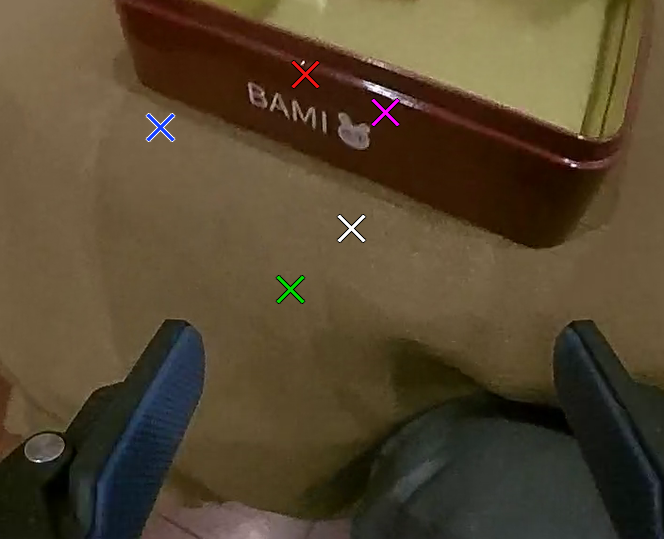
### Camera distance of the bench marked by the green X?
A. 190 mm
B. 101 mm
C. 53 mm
A.

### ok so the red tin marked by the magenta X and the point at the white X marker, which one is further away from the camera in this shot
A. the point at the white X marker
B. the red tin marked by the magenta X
A.

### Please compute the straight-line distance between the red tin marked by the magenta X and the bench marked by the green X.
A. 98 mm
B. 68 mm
B.

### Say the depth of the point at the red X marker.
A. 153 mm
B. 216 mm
A.

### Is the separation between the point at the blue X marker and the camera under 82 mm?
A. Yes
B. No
B.

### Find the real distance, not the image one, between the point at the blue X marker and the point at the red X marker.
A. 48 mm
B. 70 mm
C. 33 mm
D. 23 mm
B.

